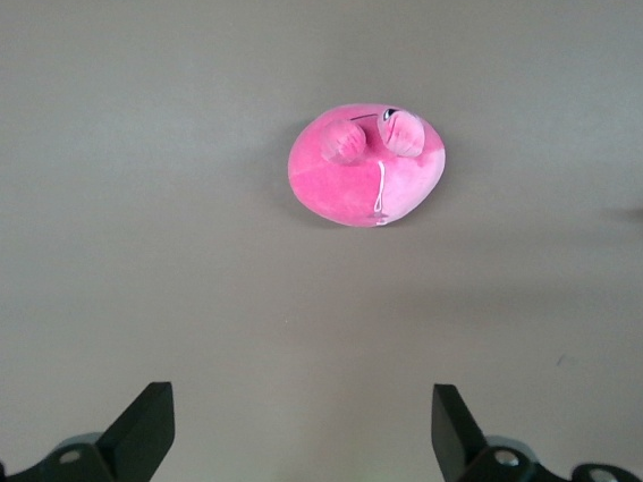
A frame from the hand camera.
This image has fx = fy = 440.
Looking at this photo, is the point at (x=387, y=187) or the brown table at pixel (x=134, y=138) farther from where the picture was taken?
brown table at pixel (x=134, y=138)
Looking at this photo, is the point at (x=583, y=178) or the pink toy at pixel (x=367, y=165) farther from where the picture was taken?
point at (x=583, y=178)
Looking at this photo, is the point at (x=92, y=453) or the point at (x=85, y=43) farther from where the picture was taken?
point at (x=85, y=43)
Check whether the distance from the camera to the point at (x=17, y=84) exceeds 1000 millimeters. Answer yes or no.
no
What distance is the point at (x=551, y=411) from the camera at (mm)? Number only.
661
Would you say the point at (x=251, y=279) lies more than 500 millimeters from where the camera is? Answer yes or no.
yes
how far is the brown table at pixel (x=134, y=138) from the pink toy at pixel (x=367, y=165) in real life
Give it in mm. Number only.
358
